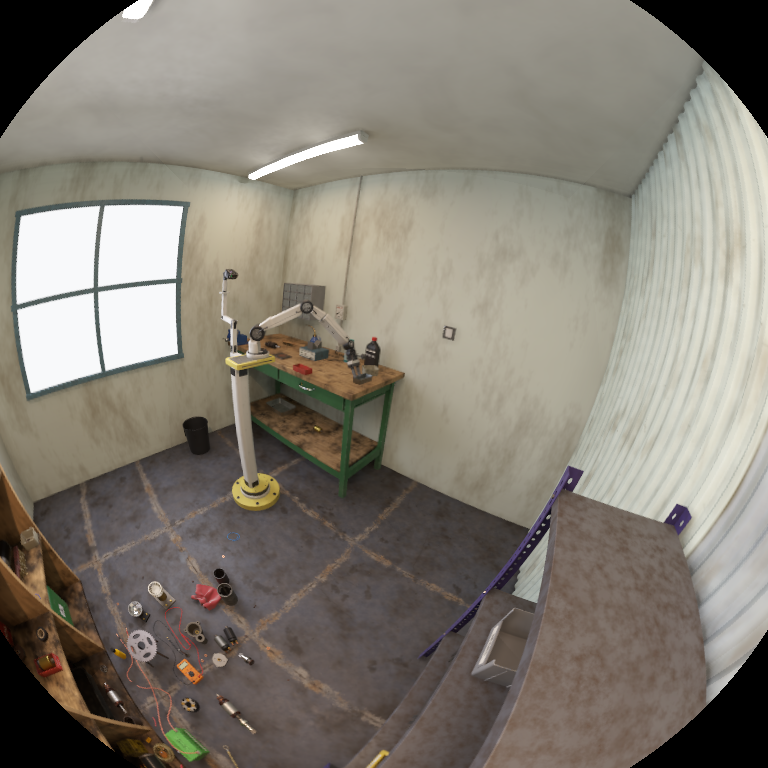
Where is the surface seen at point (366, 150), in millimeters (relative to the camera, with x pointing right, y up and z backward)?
(-112, 1496, -1313)

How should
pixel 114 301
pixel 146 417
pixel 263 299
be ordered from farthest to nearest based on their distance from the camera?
pixel 263 299 → pixel 146 417 → pixel 114 301

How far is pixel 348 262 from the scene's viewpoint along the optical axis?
2.037 metres

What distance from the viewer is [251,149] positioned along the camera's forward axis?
121.2cm

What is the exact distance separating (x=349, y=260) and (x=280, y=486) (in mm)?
1843

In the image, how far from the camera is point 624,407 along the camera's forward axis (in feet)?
2.791

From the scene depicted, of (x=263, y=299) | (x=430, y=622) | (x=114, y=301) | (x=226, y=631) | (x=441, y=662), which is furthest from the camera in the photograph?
(x=263, y=299)

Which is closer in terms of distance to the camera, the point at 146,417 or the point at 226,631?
the point at 226,631

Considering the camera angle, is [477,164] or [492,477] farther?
[492,477]

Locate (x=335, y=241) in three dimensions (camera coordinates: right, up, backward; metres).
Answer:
(-0.408, 1.199, -2.076)

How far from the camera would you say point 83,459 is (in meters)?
1.174

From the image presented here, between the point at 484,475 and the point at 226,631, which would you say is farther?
the point at 484,475

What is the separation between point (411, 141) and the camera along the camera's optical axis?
3.732 ft

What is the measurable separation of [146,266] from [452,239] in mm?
2210

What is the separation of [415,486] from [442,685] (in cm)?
183.9

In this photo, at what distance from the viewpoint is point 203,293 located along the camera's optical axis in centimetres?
187.5

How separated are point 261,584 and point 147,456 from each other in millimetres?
1622

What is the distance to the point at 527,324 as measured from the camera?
1.476 m

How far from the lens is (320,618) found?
1006 mm

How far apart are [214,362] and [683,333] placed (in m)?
2.976

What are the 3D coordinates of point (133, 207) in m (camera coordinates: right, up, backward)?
(-1.774, 1.250, -1.064)

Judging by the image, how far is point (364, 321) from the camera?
210.9 cm

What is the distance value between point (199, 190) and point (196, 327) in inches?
45.97
